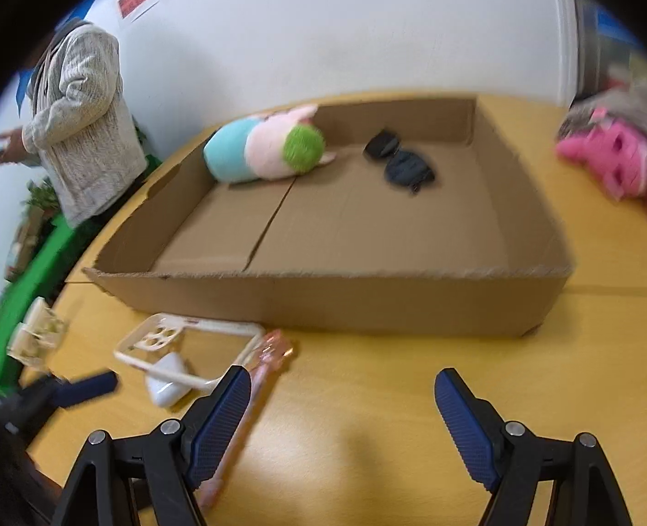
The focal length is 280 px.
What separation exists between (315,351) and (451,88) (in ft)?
2.887

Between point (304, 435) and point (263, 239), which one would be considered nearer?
point (304, 435)

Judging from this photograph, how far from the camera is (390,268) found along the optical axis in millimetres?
226

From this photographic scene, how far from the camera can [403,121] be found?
0.372 metres

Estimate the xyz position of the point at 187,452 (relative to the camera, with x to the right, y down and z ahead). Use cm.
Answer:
(-4.0, 5.1, 5.9)

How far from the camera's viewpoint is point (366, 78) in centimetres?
73.5

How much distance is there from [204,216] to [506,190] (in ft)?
1.208

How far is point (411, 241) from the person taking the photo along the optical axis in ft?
0.795

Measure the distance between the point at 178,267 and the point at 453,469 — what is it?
327 millimetres

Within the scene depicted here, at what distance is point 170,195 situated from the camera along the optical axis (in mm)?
356

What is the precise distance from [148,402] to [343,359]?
0.179m

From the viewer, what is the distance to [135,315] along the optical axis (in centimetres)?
27.4

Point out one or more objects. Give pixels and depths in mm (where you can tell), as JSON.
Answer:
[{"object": "white earbud case", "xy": [167, 380], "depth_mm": 181}, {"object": "pink plush", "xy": [623, 162]}, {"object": "cream phone case", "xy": [189, 341], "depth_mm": 229}, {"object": "shallow cardboard box", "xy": [340, 295], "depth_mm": 153}, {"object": "grey knit cardigan", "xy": [84, 130]}, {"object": "pink pen", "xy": [258, 387], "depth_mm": 179}]

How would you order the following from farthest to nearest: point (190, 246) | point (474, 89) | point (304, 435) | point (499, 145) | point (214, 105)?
point (214, 105) → point (474, 89) → point (190, 246) → point (499, 145) → point (304, 435)

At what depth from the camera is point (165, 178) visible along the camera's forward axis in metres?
0.346

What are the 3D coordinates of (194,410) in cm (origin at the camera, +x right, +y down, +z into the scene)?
(-4.3, 4.7, 7.6)

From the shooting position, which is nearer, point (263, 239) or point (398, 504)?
point (398, 504)

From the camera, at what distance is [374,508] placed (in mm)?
111
